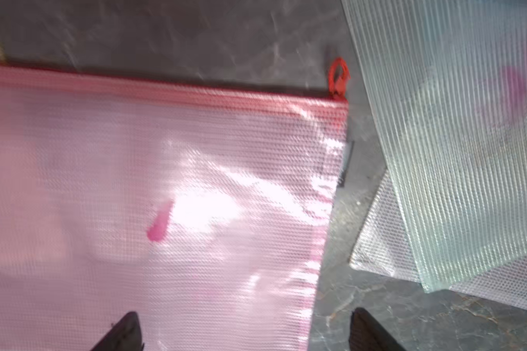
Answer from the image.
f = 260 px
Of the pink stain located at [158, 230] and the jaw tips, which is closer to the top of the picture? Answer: The pink stain located at [158, 230] is closer to the top edge than the jaw tips.
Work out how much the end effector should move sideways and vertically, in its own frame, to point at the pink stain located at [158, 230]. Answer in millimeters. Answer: The gripper should go 70 millimeters to the left and 44 millimeters down.
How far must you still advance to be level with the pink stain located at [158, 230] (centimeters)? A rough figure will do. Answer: 11 centimeters in the pointing direction.
